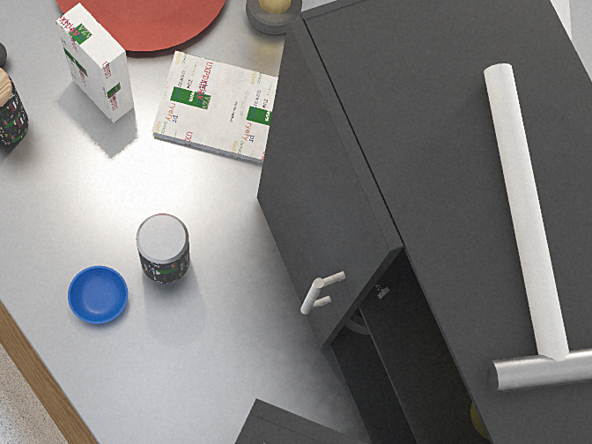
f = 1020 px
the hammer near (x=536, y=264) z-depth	0.85 m
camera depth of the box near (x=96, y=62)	1.27 m
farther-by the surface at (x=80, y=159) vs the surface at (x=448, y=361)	0.31 m
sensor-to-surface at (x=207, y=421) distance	1.34 m
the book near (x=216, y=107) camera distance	1.44 m
